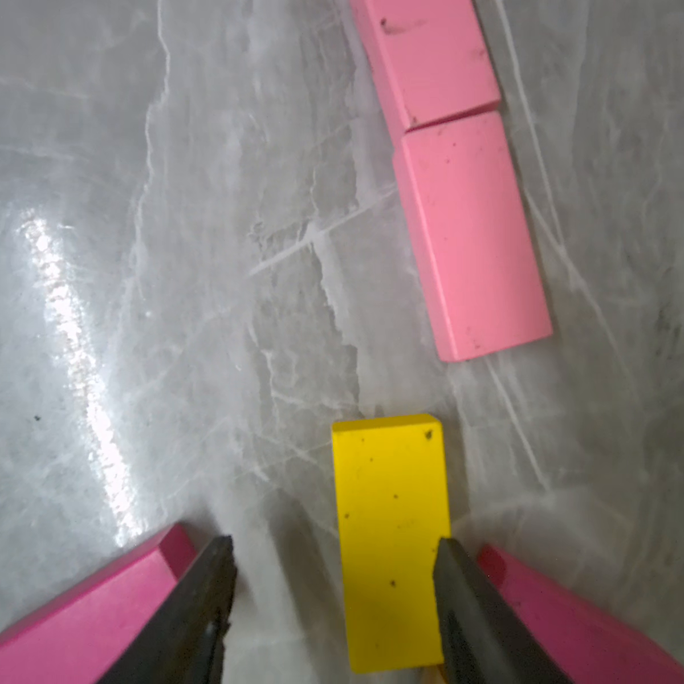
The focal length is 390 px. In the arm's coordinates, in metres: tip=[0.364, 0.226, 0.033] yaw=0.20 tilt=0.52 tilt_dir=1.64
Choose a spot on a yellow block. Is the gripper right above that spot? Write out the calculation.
Yellow block: at (390, 504)
Spot straight below the gripper: (335, 547)
Error right in the image ≈ 0.015 m
Error up in the image ≈ 0.010 m
Image right, in the arm's axes = (cos(yaw), sin(yaw)) = (cos(0.20), sin(0.20)) = (0.980, 0.199)
Image up, in the arm's axes = (-sin(yaw), cos(yaw)) = (-0.199, 0.980)
Move = error right × image right + error up × image up = 0.015 × (0.980, 0.199) + 0.010 × (-0.199, 0.980) = (0.013, 0.013) m
Goal = tip + move = (0.364, 0.226) + (0.013, 0.013) = (0.377, 0.239) m
Distance to move = √(0.013² + 0.013²) = 0.018 m
Lined up (within 0.02 m)? 0.018 < 0.02, so yes
